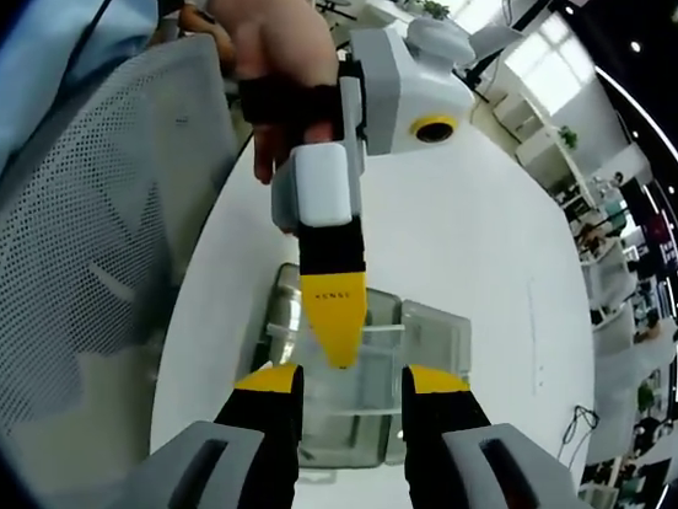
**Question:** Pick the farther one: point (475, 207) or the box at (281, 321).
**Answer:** point (475, 207)

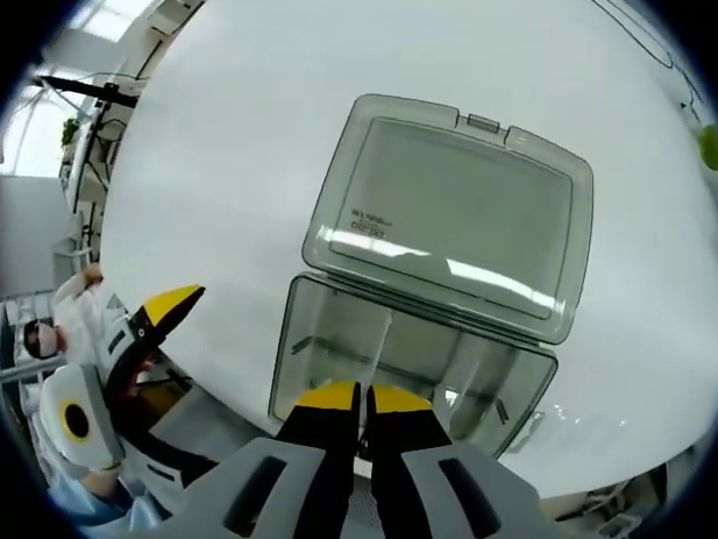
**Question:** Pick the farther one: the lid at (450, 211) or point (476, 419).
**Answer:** point (476, 419)

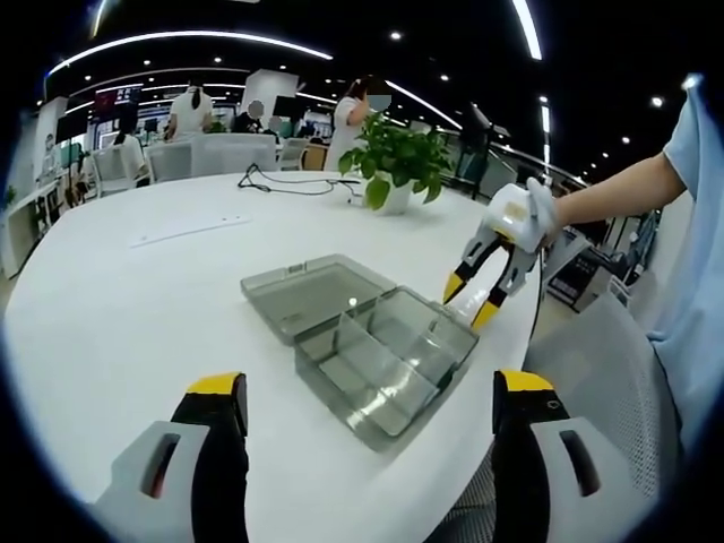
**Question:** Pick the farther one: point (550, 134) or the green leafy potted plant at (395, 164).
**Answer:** point (550, 134)

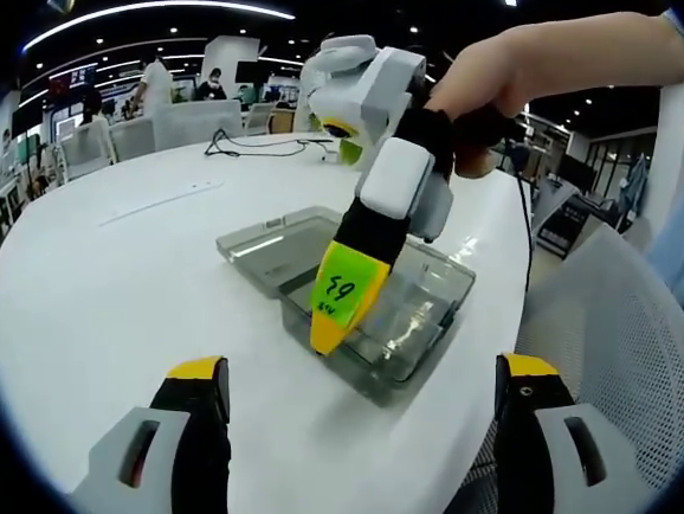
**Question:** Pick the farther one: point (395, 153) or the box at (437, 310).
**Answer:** box at (437, 310)

